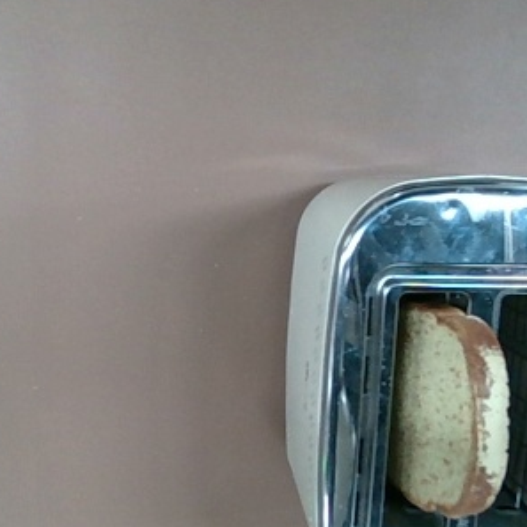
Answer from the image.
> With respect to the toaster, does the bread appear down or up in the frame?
down
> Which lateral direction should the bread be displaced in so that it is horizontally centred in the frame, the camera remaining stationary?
left
